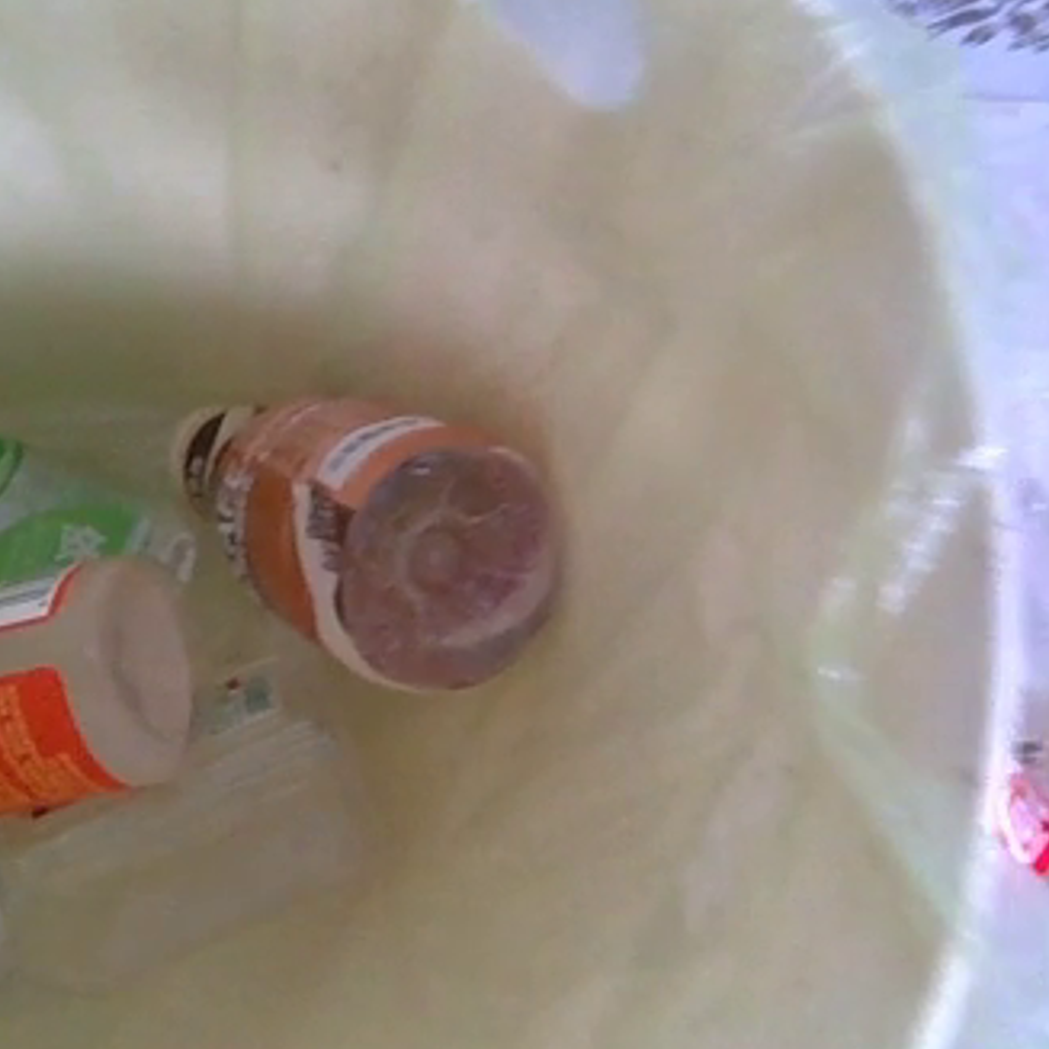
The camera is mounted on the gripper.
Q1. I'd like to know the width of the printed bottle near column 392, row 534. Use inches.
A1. The printed bottle near column 392, row 534: about 2.2 in.

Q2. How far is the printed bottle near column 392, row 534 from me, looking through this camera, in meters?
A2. The printed bottle near column 392, row 534 sits about 0.270 m away.

